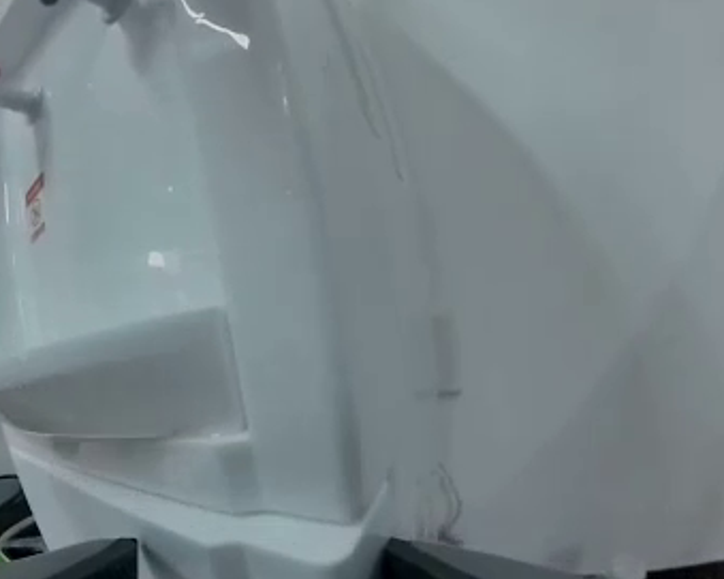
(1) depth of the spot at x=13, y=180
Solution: 6 inches
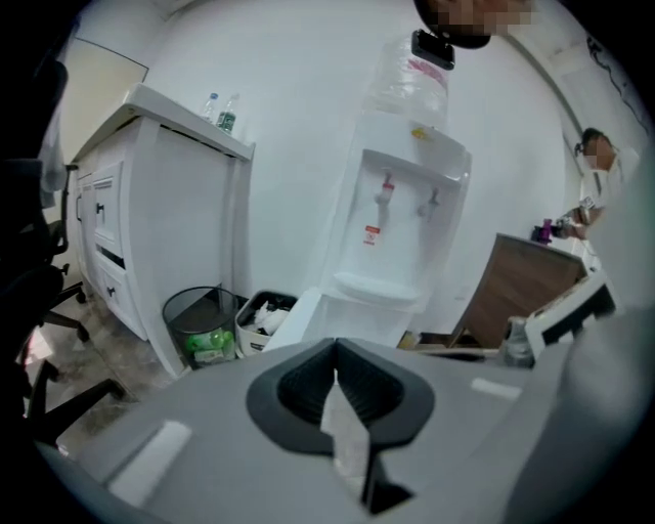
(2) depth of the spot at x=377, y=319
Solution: 17 inches
